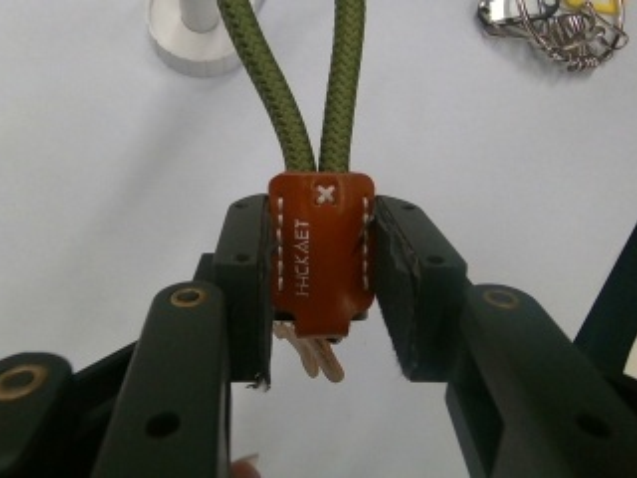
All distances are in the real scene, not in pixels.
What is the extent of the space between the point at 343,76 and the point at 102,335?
179 mm

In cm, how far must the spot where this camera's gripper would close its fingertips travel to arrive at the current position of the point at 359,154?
14.8

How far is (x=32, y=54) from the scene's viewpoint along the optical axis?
0.730ft

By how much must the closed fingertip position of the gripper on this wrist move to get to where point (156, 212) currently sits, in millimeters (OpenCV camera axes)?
(-84, -9, 114)

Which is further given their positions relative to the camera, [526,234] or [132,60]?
[526,234]

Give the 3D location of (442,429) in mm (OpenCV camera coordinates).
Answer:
(65, 100, 230)

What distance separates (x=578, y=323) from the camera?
10.06 inches

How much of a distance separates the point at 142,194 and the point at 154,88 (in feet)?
0.20

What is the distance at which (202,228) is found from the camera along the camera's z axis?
0.22m

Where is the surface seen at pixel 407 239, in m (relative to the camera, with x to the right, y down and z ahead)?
(0.017, 0.000, 0.085)

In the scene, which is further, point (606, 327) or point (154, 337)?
point (606, 327)

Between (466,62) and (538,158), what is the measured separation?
0.07m

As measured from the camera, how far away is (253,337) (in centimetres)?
7.9

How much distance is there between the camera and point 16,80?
219 millimetres

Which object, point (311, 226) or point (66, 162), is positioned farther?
point (66, 162)

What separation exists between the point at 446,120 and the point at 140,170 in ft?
0.58

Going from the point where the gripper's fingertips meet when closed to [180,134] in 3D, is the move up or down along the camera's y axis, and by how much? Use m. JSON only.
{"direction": "up", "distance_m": 0.052}

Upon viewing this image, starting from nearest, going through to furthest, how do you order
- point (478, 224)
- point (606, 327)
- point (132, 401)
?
point (132, 401), point (478, 224), point (606, 327)

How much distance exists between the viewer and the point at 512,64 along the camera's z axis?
276 mm

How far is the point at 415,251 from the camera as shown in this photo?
3.15 inches

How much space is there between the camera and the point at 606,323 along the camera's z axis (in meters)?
0.33

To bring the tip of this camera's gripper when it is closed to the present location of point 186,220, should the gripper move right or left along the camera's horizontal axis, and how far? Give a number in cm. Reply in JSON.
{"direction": "left", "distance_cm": 6.8}

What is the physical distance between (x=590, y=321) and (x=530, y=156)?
14.3 cm

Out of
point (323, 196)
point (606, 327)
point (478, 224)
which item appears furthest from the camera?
point (606, 327)

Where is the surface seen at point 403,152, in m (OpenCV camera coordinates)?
(0.048, -0.050, 0.253)

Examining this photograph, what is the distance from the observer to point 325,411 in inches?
8.67

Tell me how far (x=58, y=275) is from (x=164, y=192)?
0.07 meters
